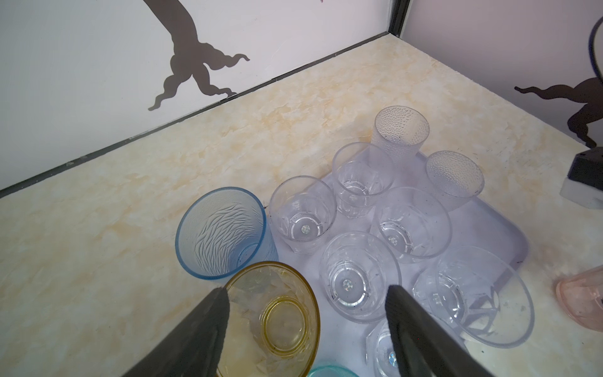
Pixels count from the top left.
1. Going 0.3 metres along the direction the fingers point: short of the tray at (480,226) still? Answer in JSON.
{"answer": false}
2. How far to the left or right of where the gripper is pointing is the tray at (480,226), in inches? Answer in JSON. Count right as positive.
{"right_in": 10.7}
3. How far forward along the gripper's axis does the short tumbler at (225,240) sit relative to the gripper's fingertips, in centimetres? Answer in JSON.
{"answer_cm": 14.9}
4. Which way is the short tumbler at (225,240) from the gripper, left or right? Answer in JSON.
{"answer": "left"}
